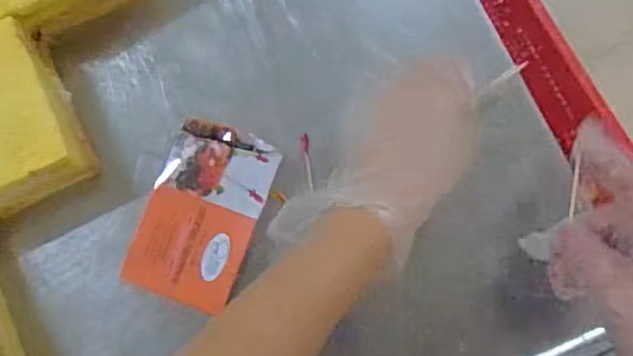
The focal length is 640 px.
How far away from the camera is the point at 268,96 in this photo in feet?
1.442

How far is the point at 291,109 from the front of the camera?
43.8cm

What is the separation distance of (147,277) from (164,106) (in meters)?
0.119

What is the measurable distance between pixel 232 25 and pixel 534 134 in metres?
0.214

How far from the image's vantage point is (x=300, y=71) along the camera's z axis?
0.443 meters

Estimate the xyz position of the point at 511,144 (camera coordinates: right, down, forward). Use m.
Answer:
(0.126, -0.022, 0.446)

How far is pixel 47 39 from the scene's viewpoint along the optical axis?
1.397 feet

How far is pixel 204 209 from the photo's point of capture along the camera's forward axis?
40.1 centimetres

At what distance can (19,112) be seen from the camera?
1.196 ft

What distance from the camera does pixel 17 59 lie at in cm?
37.1

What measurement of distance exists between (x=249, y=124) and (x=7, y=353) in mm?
215

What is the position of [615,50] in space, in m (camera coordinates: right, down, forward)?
(0.584, -0.253, 1.375)

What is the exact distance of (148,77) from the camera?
0.437m

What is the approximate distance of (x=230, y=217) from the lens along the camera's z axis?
0.403 metres

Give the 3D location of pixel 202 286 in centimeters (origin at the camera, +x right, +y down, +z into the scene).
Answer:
(-7.3, 6.8, 39.5)

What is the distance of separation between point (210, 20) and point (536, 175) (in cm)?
24.3

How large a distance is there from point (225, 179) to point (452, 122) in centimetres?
14.0
